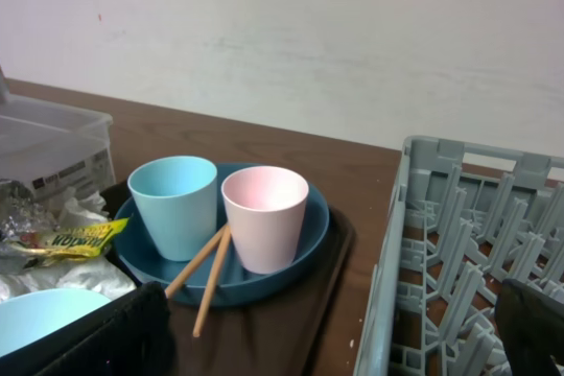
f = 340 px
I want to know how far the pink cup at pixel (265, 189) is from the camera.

About 0.327 m

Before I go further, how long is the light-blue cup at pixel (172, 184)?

About 0.099 m

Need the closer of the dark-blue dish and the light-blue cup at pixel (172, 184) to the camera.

The dark-blue dish

